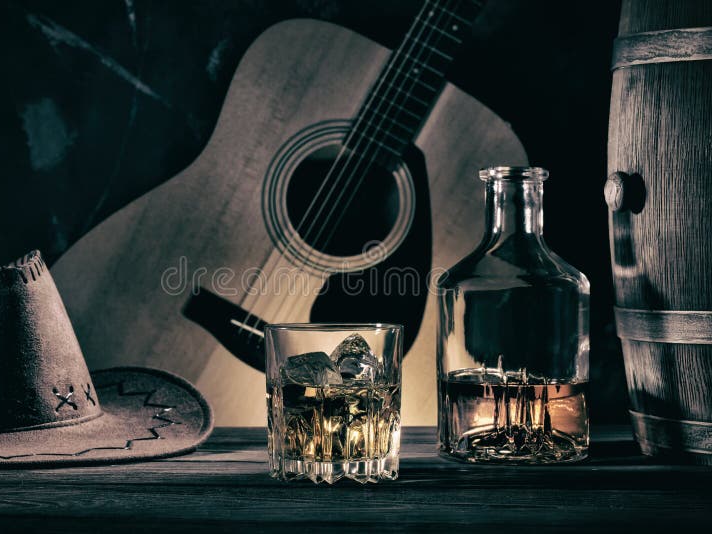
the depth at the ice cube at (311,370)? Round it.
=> About 84 centimeters.
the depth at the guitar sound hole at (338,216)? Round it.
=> About 109 centimeters.
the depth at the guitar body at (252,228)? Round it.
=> About 109 centimeters.
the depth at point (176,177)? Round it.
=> About 110 centimeters.
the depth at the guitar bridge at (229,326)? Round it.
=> About 109 centimeters.
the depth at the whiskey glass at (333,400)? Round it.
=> About 84 centimeters.
